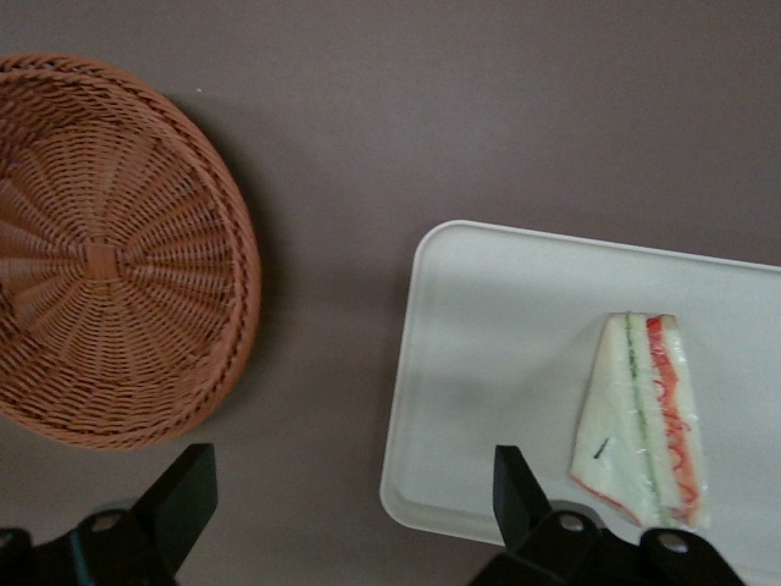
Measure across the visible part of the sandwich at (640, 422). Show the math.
Physical size ≈ 8.5 cm
Endpoints: (577, 428), (697, 418)
Size in pixels = √((697 − 577)² + (428 − 418)²) = 120 px
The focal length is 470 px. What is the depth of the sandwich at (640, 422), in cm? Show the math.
Depth = focal length × physical size / size in pixels = 470 × 8.5 / 120 = 33.3 cm
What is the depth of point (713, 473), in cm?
37.2
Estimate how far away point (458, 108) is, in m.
0.336
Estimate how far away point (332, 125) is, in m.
0.349
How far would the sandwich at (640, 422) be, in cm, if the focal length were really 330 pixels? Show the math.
Depth = focal length × physical size / size in pixels = 330 × 8.5 / 120 = 23.4 cm
